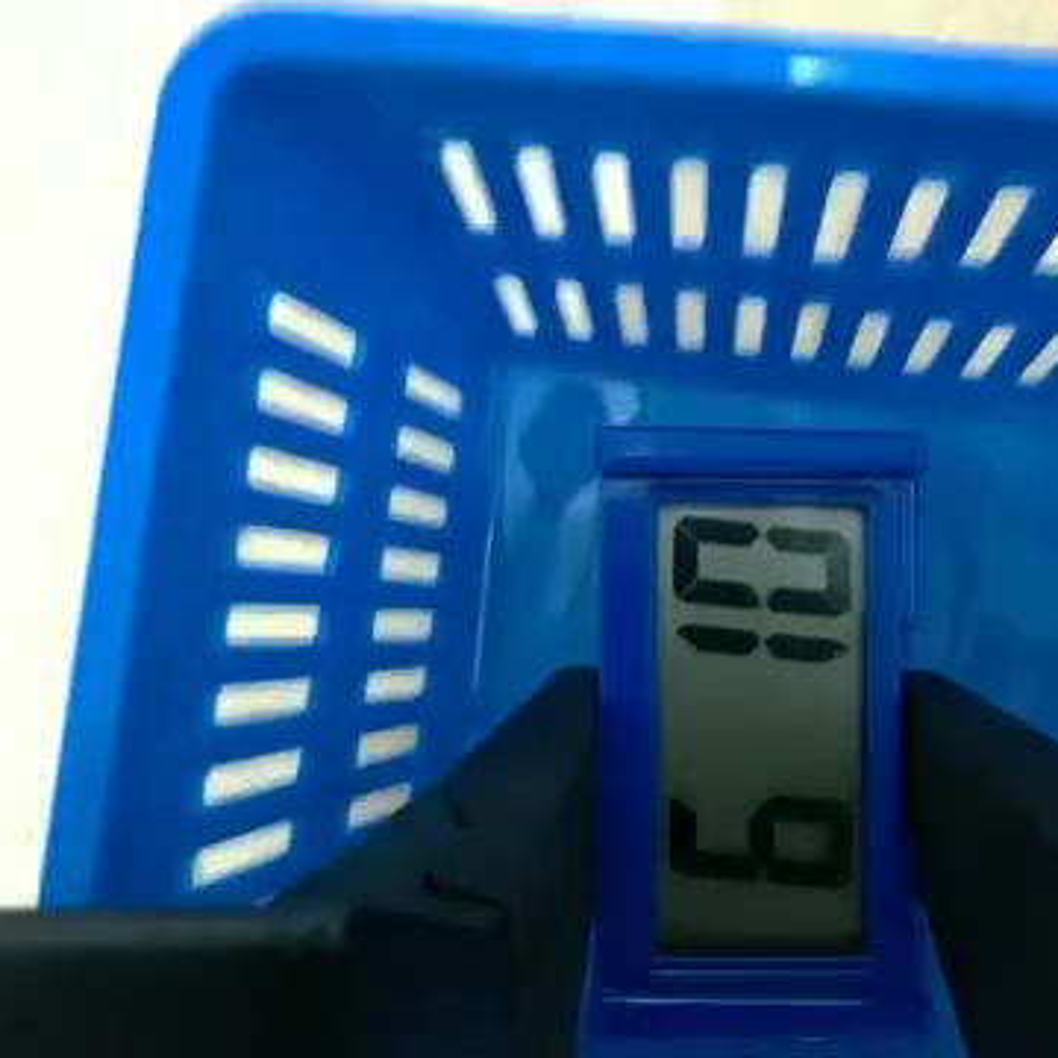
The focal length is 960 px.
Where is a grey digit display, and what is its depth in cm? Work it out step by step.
Position in the image: (756, 562)
Edges: (759, 506), (759, 953)
Span in pixels = 953 - 506 = 447 px
Actual span ≈ 4.5 cm
Distance from the camera = focal length * actual span / span in pixels = 960 * 4.5 / 447 = 9.7 cm
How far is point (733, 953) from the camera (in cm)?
9.6
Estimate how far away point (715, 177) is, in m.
0.088
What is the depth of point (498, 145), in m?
0.086
